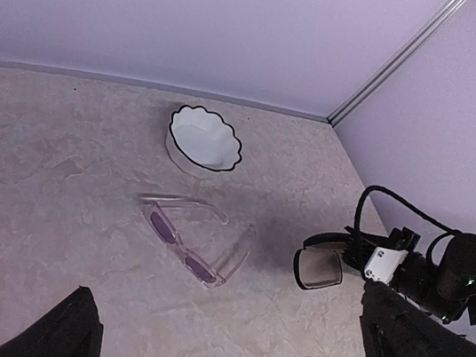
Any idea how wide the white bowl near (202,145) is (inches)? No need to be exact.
5 in

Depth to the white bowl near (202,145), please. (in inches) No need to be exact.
23 in

